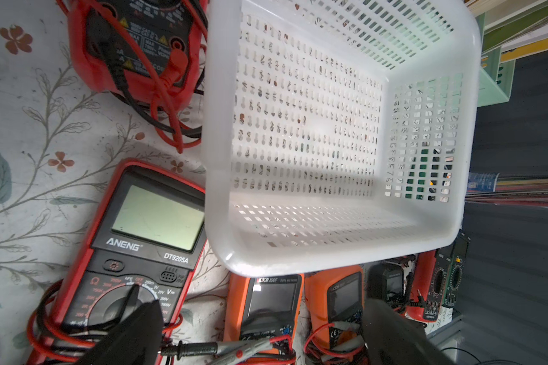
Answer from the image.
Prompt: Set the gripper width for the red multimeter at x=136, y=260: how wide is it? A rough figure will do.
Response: I'd estimate 3 in.

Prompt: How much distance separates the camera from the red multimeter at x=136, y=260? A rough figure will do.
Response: 6 in, roughly.

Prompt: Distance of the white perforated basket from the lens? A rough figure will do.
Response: I'd estimate 12 in.

